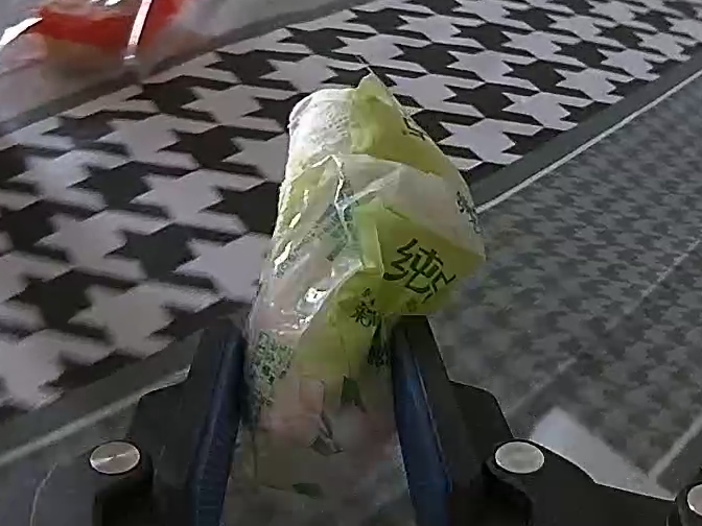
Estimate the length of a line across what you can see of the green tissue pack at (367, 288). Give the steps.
Actual span ≈ 3.4 cm
Edges: (262, 267), (441, 304)
Span in the image = √((441 - 262)² + (304 - 267)²) = 183 px
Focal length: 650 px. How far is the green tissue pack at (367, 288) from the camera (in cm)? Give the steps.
Depth = focal length × actual span / span in the image = 650 × 3.4 / 183 = 12.1 cm
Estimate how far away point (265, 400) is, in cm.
10.5
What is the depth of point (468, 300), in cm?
19.1
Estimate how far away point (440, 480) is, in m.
0.077
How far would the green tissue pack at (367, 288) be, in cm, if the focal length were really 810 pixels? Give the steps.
Depth = focal length × actual span / span in the image = 810 × 3.4 / 183 = 15.0 cm
